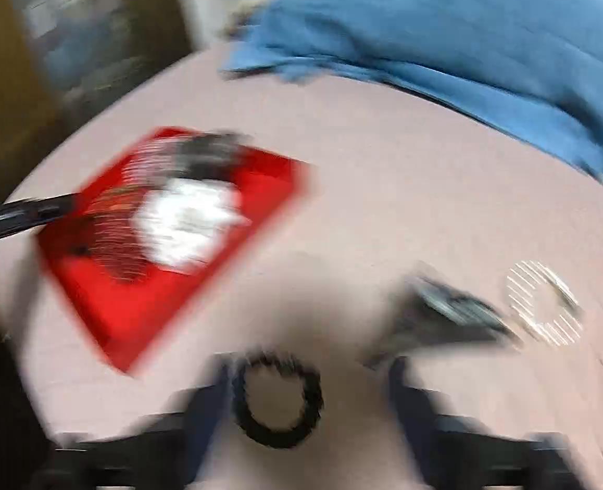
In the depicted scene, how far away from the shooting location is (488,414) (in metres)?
0.161

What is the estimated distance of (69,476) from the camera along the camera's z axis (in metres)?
0.046

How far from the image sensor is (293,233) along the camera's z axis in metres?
0.283

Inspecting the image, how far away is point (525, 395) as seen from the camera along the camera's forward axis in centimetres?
16.3

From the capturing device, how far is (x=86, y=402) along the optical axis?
0.193 m

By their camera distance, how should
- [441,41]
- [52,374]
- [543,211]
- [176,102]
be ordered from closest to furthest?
[52,374], [543,211], [441,41], [176,102]

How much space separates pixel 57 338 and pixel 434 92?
58.8 centimetres

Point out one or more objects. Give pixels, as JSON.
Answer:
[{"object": "pale band", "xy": [542, 303]}]

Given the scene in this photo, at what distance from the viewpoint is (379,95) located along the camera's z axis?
1.500 ft

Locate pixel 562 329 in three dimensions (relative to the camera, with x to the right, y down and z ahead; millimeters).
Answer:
(210, 61, 188)

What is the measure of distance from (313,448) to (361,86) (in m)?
0.514

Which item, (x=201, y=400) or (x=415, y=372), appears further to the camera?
(x=415, y=372)

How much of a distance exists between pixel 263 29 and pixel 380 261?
59.3 centimetres

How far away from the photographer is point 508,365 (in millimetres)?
181

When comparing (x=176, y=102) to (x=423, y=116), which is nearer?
(x=423, y=116)

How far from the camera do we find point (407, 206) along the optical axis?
29.0 centimetres

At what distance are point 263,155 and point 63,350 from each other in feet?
0.900

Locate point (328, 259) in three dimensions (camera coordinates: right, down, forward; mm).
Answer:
(22, 12, 259)
